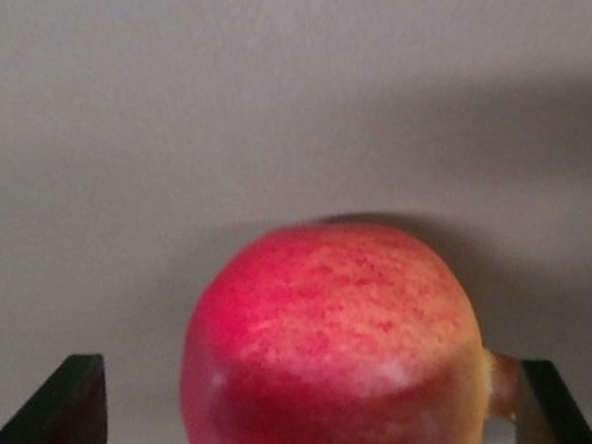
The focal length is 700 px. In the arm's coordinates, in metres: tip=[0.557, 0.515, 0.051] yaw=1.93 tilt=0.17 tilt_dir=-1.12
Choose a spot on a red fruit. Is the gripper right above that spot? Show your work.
Red fruit: at (332, 381)
Spot straight below the gripper: (316, 375)
Offset right in the image ≈ 0.006 m
Offset up in the image ≈ 0.003 m
Image right, in the arm's axes = (cos(yaw), sin(yaw)) = (cos(1.93), sin(1.93)) = (-0.352, 0.936)
Image up, in the arm's axes = (-sin(yaw), cos(yaw)) = (-0.936, -0.352)
Move = offset right × image right + offset up × image up = 0.006 × (-0.352, 0.936) + 0.003 × (-0.936, -0.352) = (-0.005, 0.005) m
Goal = tip + move = (0.557, 0.515) + (-0.005, 0.005) = (0.552, 0.520) m
Length of the move = √((-0.005)² + 0.005²) = 0.007 m
Lined up (within 0.02 m)? 0.007 < 0.02, so yes
